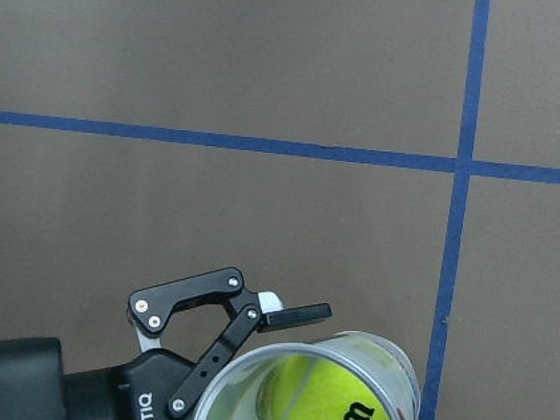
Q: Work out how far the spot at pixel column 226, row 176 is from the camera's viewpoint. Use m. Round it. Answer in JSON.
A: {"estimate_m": 0.45}
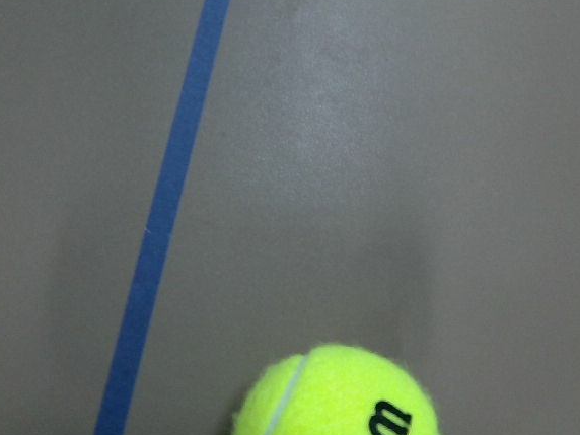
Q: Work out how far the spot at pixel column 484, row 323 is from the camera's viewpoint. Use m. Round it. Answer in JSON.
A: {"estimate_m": 0.20}
